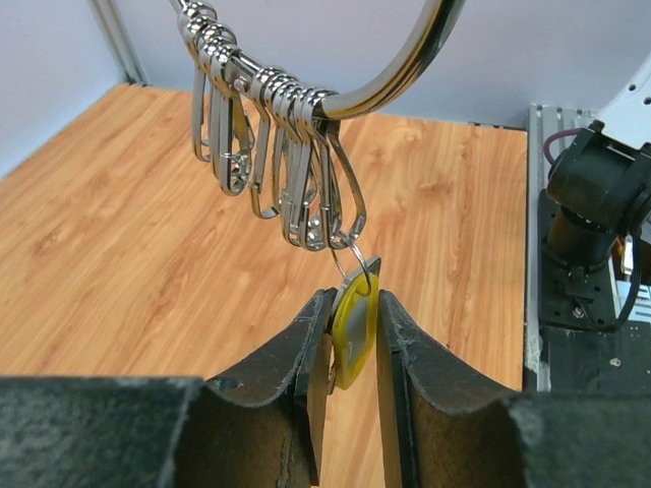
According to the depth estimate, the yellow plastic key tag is 5.3 inches from the camera.
